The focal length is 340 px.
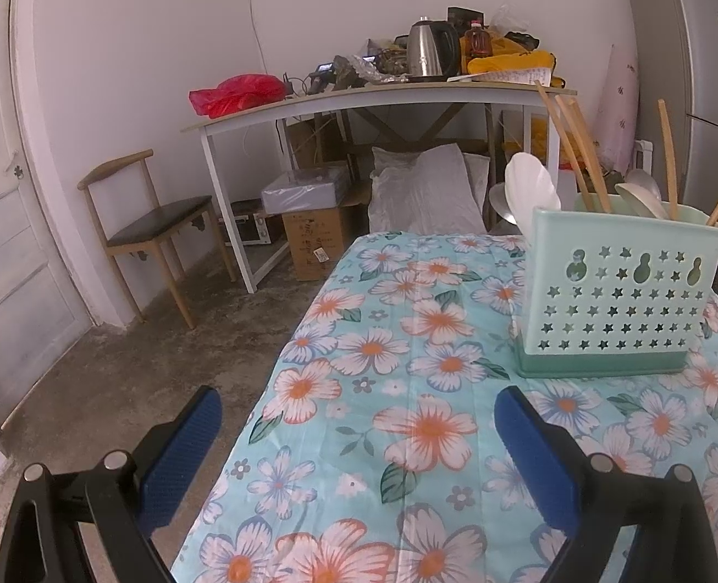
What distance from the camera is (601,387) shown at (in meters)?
0.207

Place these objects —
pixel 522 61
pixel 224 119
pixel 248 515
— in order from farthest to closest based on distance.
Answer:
pixel 224 119
pixel 522 61
pixel 248 515

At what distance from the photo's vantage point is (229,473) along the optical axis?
0.671 ft

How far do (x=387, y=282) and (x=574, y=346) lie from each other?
21.5cm

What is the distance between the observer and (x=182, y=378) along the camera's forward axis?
976 mm

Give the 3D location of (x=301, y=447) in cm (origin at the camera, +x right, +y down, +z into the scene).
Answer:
(-3.9, 10.6, 21.0)

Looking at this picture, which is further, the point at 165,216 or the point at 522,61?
the point at 165,216

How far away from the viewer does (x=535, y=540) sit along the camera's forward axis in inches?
5.28

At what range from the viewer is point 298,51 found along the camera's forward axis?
1787mm

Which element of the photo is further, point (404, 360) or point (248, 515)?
point (404, 360)

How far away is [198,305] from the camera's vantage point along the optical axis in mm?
1339

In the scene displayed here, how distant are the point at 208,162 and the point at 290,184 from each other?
31.7cm

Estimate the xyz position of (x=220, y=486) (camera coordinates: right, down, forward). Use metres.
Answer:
(-0.098, 0.138, 0.197)

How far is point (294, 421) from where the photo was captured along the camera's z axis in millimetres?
231

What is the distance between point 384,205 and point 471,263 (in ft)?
3.039

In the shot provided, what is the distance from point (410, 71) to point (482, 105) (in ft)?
2.884

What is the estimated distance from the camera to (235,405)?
34.20 inches

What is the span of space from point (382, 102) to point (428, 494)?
85.9 centimetres

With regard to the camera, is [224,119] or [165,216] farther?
[165,216]

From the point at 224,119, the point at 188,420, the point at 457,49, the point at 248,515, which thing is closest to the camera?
the point at 188,420

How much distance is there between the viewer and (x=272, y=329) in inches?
44.74

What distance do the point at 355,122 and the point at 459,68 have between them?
117.4 centimetres

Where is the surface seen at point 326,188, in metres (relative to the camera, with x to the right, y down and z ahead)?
(-0.113, -0.360, 1.139)
